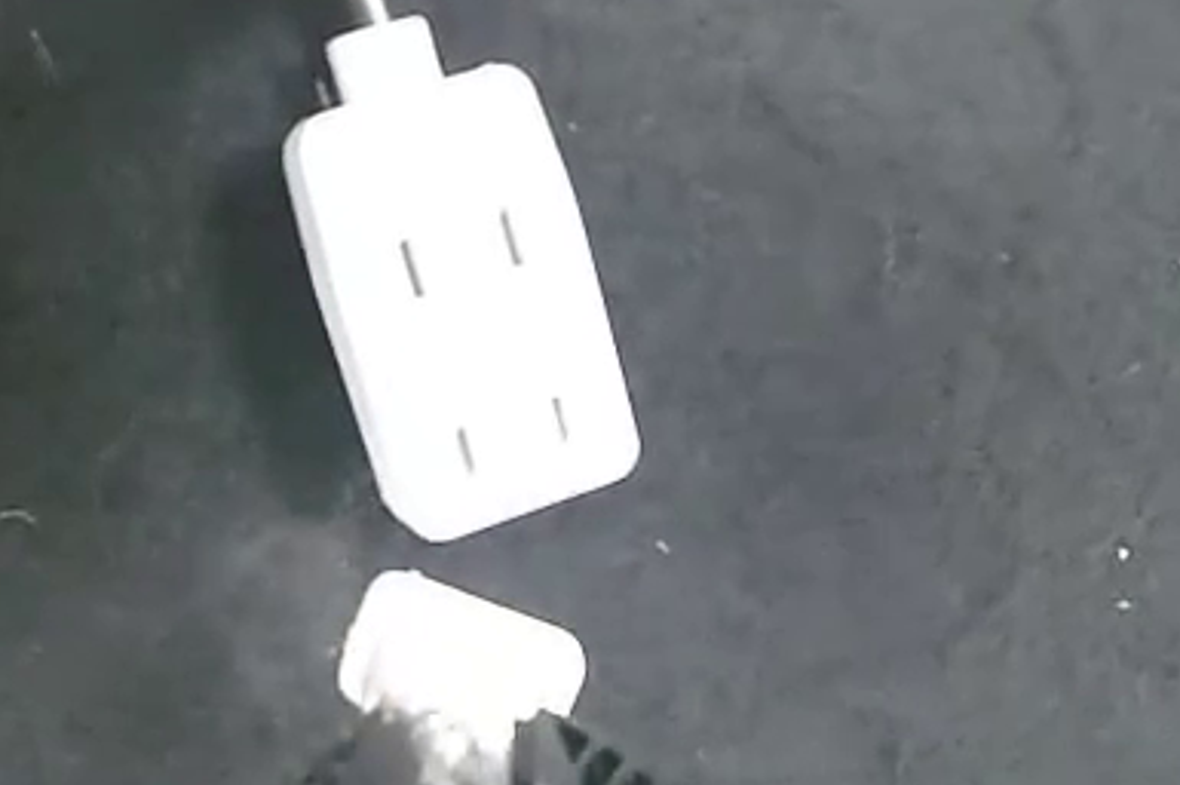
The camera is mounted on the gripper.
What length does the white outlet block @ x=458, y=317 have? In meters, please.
0.06 meters.
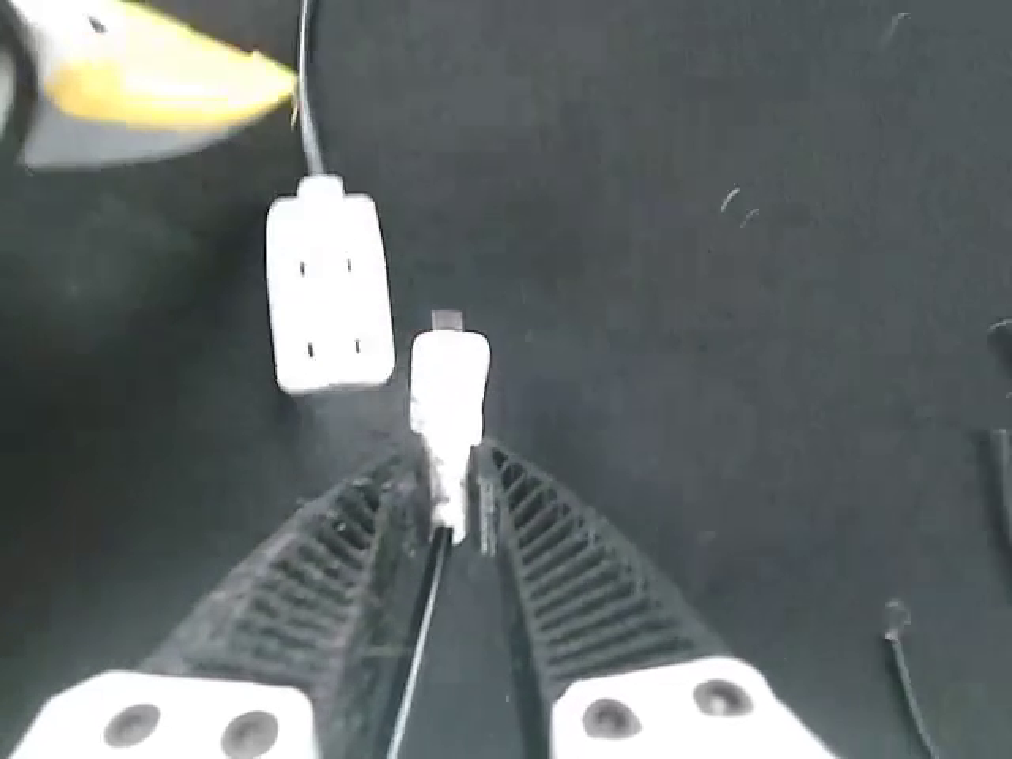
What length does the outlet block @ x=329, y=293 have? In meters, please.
0.06 meters.
